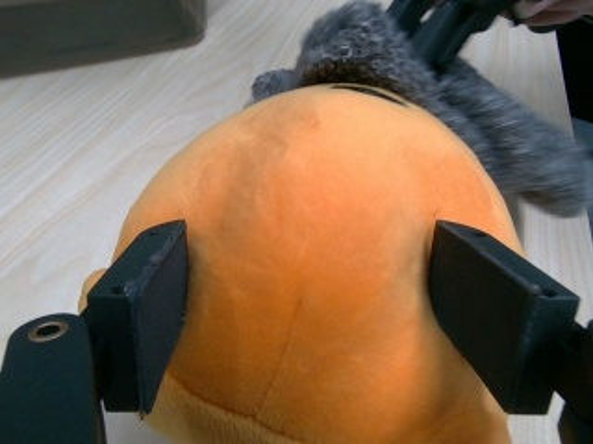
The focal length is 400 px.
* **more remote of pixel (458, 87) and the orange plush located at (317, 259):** pixel (458, 87)
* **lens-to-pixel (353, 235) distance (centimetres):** 9
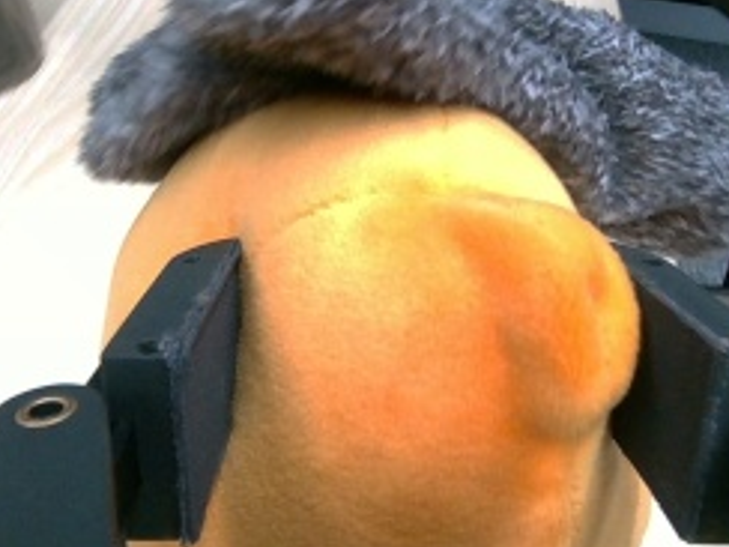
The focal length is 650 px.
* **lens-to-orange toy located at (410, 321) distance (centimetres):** 8
